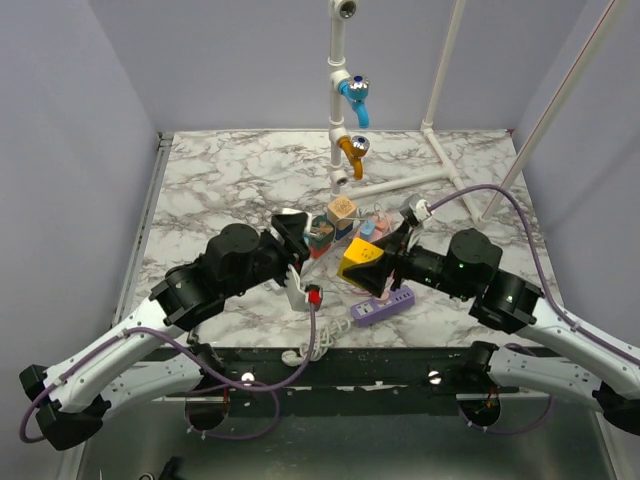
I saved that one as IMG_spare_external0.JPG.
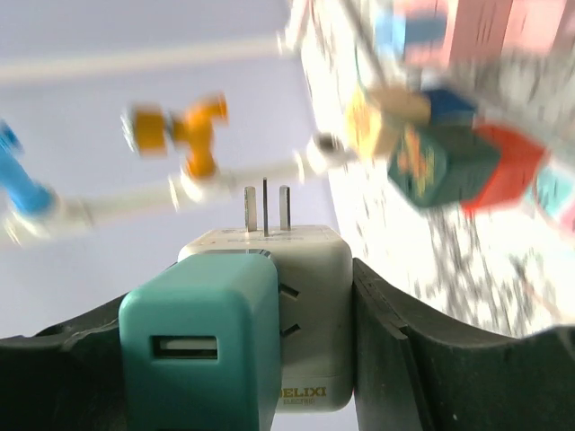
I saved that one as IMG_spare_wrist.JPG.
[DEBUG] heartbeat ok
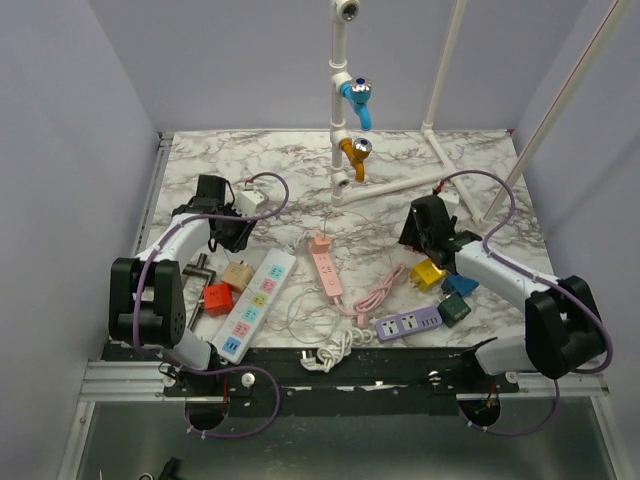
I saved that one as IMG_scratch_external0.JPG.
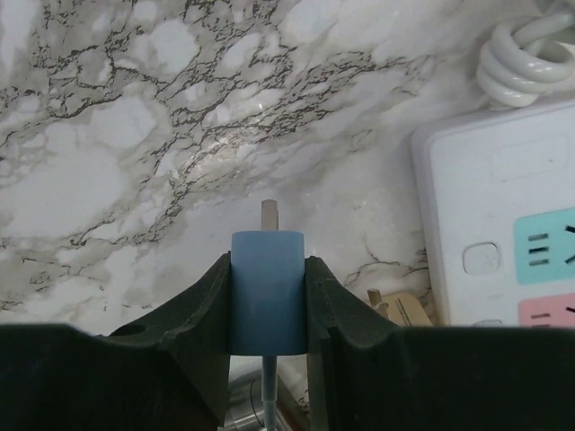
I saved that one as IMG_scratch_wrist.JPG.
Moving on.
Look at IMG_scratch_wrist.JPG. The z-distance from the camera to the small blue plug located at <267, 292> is 12 centimeters.
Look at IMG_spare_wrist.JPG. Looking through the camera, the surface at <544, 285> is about 35 centimeters away.
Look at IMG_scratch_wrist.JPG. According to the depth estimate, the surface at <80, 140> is 18 centimeters from the camera.
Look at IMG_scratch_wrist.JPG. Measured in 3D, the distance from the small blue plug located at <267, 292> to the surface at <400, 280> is 11 centimeters.
